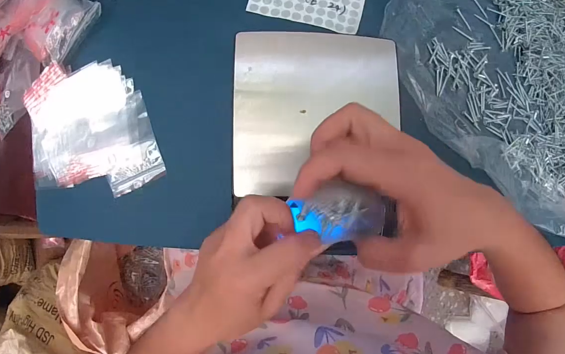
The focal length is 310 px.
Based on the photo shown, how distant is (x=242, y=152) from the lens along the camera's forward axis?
0.899 ft

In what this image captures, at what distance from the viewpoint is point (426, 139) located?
1.005ft

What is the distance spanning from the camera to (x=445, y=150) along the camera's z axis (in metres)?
0.311

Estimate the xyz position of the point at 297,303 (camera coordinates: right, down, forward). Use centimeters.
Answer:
(1.5, 13.5, 30.7)

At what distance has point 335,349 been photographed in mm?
228

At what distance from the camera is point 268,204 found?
191 mm

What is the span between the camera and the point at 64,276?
0.356m

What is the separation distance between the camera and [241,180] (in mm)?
275

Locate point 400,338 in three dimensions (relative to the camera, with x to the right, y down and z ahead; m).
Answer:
(0.123, 0.166, 0.266)

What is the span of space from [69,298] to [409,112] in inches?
20.76

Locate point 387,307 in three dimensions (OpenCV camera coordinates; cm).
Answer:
(11.8, 14.5, 30.5)

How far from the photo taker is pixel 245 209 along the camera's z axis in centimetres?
18.4

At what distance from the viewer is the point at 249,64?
0.272m
